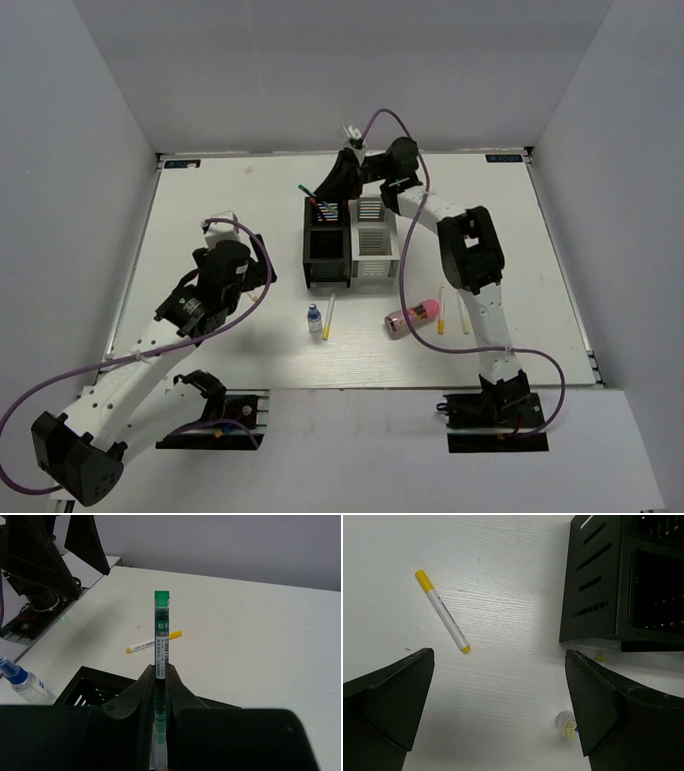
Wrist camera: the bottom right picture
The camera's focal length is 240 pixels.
- fingertip approach offset of the yellow-and-white pen at pixel column 442, row 611: 13cm
- the black organiser at pixel column 602, row 571 depth along approach from the fingertips: 12cm
- required lateral move for the black organiser at pixel column 602, row 571: Right
